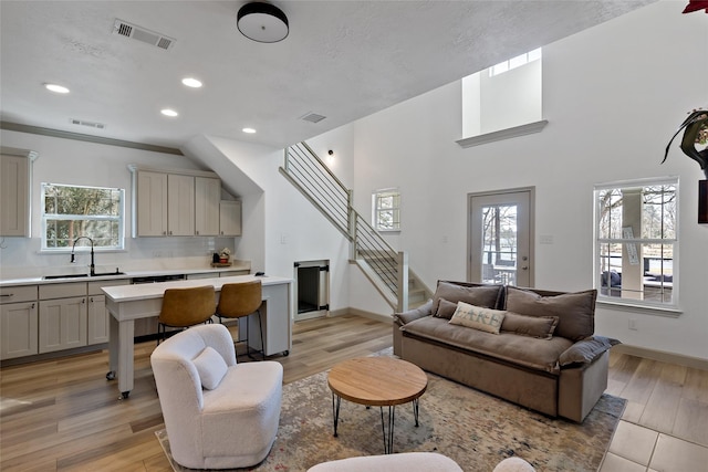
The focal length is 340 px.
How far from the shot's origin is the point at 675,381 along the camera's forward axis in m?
3.26

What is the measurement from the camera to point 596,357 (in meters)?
2.65

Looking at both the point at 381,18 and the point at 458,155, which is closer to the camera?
the point at 381,18

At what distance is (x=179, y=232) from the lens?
5016 millimetres

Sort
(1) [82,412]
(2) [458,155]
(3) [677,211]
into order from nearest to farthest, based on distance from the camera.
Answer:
(1) [82,412]
(3) [677,211]
(2) [458,155]

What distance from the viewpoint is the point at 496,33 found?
7.29 ft

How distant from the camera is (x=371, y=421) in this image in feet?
8.42

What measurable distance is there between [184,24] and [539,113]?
4756 mm

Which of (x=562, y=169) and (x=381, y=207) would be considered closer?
(x=562, y=169)

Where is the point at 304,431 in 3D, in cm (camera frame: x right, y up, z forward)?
(-36, -142, 244)

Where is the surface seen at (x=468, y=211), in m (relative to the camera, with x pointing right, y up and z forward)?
(1.81, 0.38, 5.32)

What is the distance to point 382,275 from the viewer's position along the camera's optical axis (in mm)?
5961

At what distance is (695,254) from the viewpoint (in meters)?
3.57

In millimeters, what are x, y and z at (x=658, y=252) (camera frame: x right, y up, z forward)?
(3525, -192, 3896)

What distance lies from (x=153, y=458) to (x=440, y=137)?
17.8 ft

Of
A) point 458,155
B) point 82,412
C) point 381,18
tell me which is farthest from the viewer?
point 458,155

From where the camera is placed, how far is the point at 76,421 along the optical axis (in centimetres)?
260

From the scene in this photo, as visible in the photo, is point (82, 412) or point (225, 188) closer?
point (82, 412)

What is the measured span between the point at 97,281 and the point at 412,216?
4.68 metres

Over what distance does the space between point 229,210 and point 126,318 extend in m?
2.82

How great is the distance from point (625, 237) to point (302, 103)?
411cm

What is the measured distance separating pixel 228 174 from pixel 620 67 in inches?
209

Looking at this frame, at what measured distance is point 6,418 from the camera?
2.64 m
